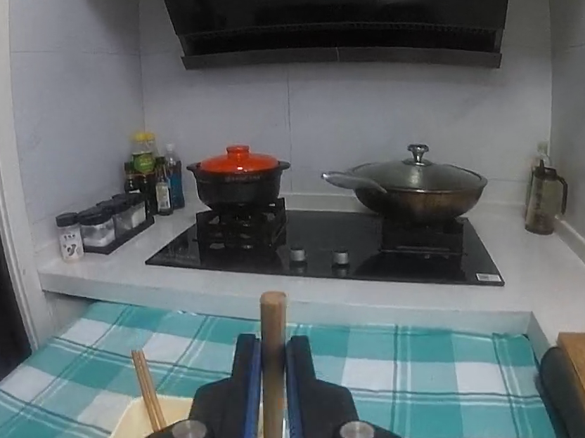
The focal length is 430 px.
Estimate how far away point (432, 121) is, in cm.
111.4
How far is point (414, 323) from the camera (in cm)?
70.0
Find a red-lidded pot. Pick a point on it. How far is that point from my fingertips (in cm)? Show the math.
Where the fingertips would meet: pixel (273, 350), depth ≈ 12.9 cm
Red-lidded pot: pixel (236, 179), depth ≈ 95.0 cm
Forward = object depth − fingertip depth = 95.0 − 12.9 = 82.1 cm
Right of the fingertips ≈ -7.5 cm
Down from the fingertips ≈ -15.3 cm
Total distance = √(forward² + right² + down²) = √(82.1² + (-7.5)² + (-15.3)²) = 83.8 cm
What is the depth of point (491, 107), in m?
1.054
